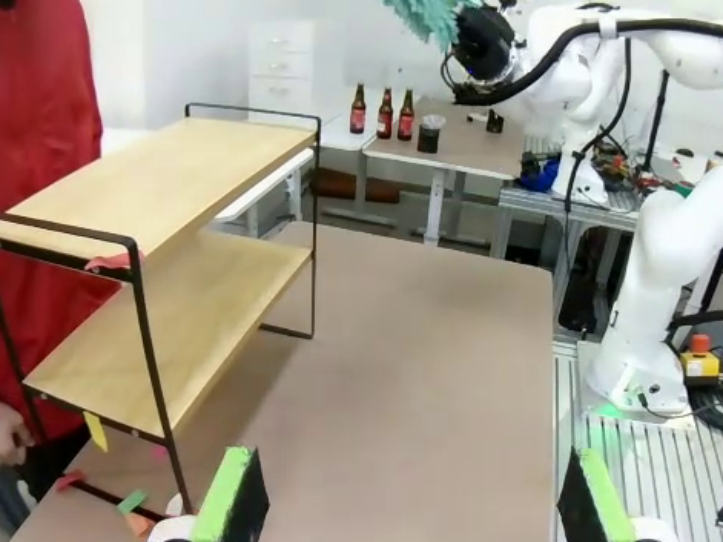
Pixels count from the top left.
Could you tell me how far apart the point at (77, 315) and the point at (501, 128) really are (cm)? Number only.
217.4
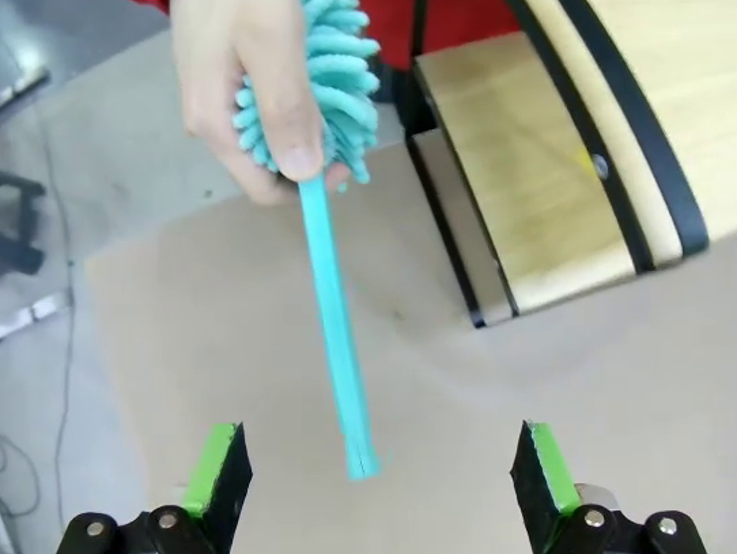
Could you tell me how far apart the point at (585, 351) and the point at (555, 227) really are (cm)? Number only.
19.9
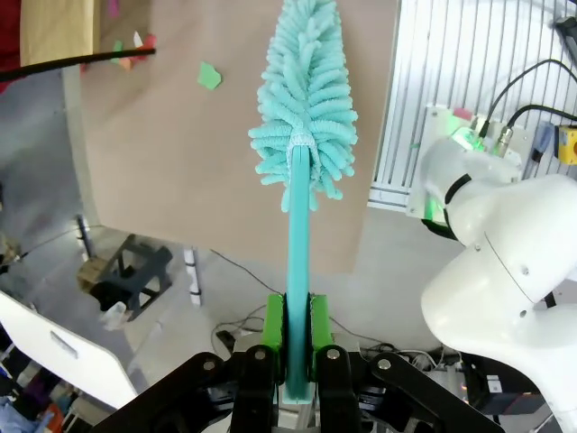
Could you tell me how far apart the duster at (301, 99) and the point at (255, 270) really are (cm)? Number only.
167.3
